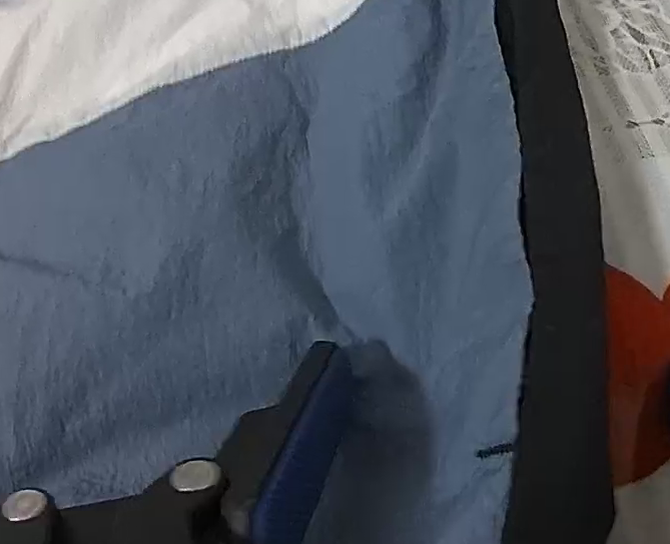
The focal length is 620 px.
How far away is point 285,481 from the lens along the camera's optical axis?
8.5cm

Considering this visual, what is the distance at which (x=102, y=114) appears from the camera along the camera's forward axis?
0.584 feet

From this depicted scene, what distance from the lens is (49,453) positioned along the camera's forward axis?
120 millimetres

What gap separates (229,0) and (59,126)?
0.069m

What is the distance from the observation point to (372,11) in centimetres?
17.0

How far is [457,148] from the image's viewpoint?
13.6 centimetres

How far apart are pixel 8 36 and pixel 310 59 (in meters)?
0.151

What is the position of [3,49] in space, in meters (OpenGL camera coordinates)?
(-0.143, 0.082, -0.221)

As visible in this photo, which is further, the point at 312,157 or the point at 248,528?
the point at 312,157

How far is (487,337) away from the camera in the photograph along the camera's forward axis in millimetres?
110

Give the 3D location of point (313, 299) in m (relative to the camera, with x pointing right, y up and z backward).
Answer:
(-0.005, -0.006, -0.132)

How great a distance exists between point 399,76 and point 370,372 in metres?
0.075

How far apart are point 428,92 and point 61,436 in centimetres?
11.7

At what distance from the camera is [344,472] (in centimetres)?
11.1

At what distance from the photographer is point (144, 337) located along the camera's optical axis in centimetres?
12.8

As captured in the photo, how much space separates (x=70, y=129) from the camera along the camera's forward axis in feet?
0.591

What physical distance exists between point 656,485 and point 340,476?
6.0 centimetres

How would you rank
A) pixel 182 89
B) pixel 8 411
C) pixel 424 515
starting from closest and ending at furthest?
1. pixel 424 515
2. pixel 8 411
3. pixel 182 89

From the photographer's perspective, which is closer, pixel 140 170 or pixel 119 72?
pixel 140 170

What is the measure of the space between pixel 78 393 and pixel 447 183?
0.302ft

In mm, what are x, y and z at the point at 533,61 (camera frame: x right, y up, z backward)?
(46, 50, -137)

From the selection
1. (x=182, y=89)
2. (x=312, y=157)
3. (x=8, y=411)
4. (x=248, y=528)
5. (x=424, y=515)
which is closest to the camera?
(x=248, y=528)

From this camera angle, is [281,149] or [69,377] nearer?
[69,377]
